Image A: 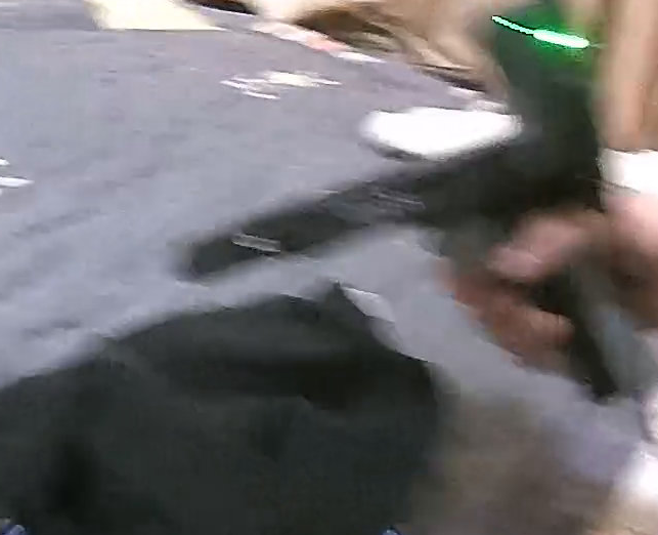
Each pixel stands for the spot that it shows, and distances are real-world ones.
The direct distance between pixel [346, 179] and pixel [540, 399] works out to 33.2 cm.
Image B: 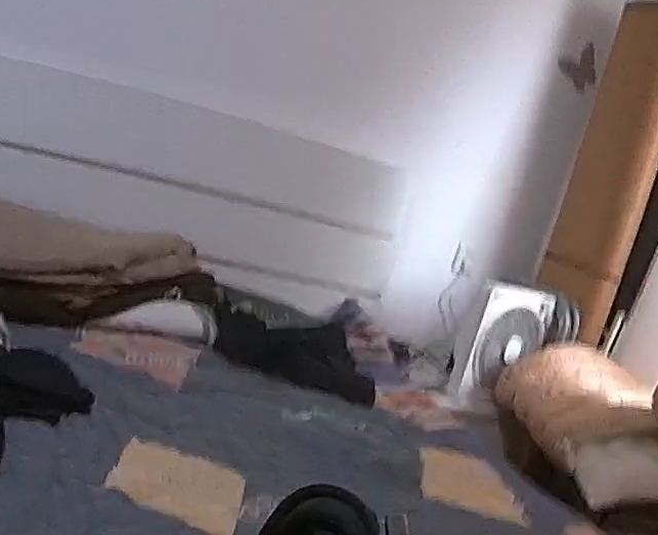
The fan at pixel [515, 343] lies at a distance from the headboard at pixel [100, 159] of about 122.1 cm.
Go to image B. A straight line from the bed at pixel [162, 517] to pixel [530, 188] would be 179.0 cm long.
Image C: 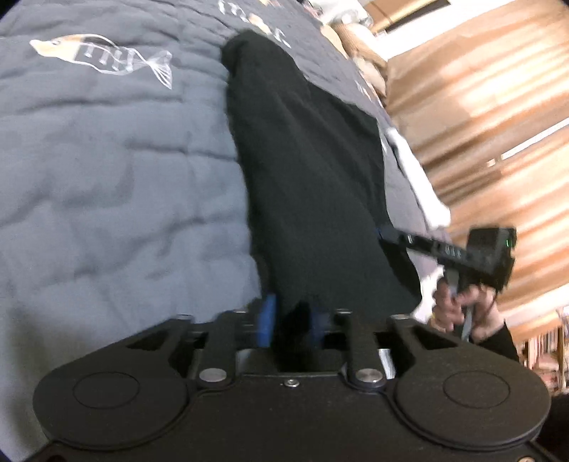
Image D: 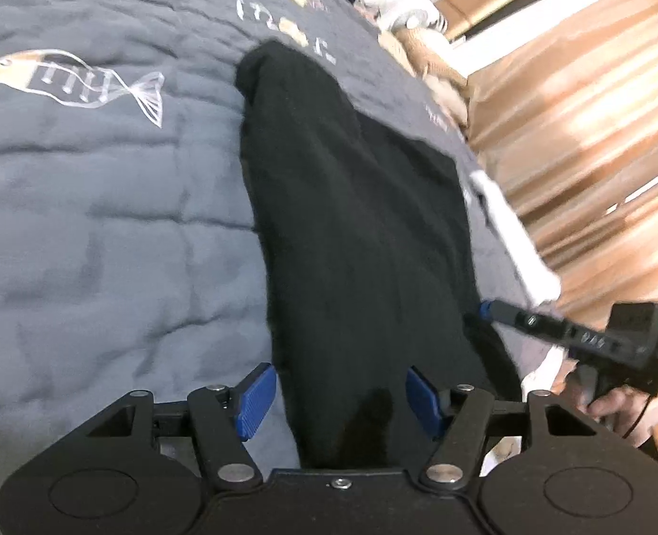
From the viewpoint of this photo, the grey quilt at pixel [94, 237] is 12.8 cm away.
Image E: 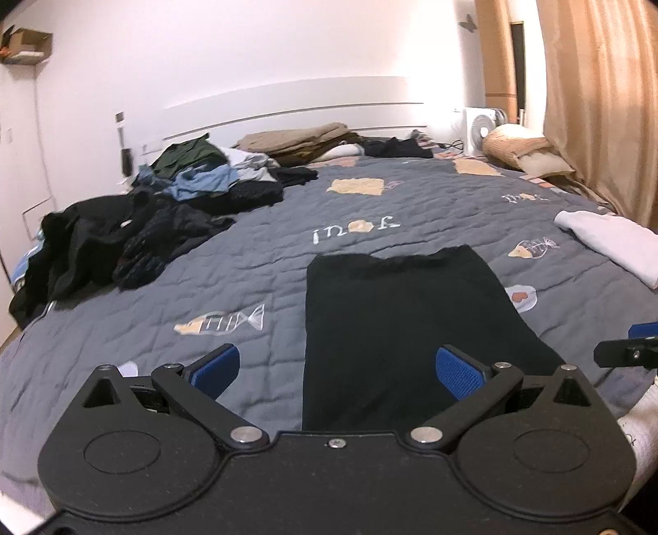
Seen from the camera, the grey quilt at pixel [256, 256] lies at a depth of 60.0 cm.
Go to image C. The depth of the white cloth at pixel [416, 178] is 68.3 cm.
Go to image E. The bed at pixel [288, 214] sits 82.4 cm from the camera.
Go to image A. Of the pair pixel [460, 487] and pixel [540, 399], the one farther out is pixel [540, 399].
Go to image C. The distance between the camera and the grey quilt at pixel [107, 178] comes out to 12.0 cm.
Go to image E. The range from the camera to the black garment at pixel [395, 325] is 34.0 cm.
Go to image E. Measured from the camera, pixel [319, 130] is 153.9 cm away.
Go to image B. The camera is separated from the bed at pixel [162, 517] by 93.2 cm.
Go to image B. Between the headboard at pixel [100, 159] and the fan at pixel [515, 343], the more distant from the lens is the fan.
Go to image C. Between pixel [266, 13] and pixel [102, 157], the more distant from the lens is pixel [266, 13].
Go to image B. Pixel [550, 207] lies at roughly 243.0 cm from the camera.
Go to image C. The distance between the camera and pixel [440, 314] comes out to 32.2 cm.
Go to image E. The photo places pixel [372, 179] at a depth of 109.2 cm.
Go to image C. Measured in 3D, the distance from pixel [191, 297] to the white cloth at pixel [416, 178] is 70.8 cm.
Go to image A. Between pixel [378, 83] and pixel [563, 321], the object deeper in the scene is pixel [378, 83].
